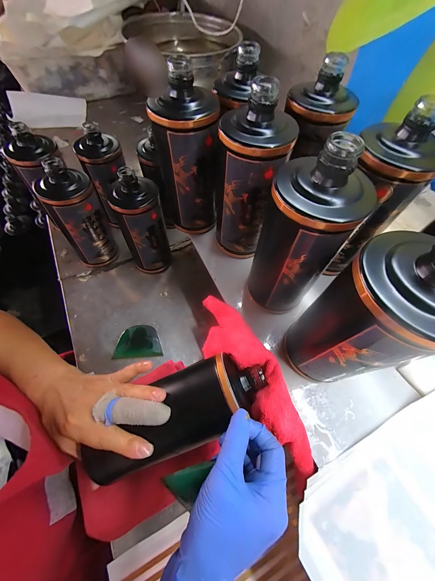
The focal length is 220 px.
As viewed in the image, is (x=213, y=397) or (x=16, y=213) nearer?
(x=213, y=397)

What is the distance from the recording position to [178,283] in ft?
1.516

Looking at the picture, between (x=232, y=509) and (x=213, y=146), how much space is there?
342mm

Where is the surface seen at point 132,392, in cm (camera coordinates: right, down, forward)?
(-8.8, 10.6, 22.6)

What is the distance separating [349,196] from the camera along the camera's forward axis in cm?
16.2

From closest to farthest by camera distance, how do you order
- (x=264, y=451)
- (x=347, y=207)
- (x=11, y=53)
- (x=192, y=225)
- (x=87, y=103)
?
(x=347, y=207) → (x=264, y=451) → (x=192, y=225) → (x=11, y=53) → (x=87, y=103)

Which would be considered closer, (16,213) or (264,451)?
(264,451)

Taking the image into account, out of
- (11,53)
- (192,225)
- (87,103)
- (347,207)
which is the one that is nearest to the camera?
(347,207)

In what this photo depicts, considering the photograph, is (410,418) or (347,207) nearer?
(347,207)

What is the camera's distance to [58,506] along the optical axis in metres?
0.245

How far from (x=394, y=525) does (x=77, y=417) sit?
0.313 metres

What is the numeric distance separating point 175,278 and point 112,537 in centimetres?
38.0

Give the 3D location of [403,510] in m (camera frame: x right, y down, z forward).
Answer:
(0.174, 0.206, 0.204)

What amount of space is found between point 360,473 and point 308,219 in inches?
9.92

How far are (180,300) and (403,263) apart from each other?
14.23 inches

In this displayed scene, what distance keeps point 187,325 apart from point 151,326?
2.61 inches

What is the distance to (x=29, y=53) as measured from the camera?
2.140 ft

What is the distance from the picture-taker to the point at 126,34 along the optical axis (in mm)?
605

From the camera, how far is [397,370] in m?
0.266

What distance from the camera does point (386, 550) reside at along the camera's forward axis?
0.628ft

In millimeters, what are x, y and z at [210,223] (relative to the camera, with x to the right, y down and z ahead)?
(-12, -111, 359)

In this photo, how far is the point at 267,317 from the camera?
0.299 meters

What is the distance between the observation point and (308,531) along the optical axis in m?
0.196
